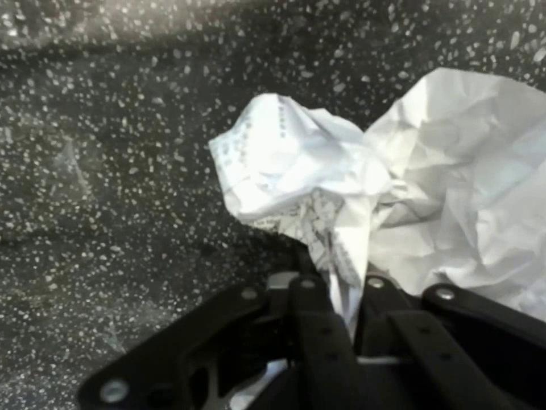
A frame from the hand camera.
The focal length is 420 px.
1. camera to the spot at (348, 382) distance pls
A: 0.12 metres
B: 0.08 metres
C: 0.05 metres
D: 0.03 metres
B
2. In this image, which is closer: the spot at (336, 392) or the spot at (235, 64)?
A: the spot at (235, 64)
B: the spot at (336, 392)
B
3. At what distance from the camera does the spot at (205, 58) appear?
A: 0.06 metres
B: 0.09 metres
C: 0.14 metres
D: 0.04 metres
C
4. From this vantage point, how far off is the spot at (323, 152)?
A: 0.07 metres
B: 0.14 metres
B
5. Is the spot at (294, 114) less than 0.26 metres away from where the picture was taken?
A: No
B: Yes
B
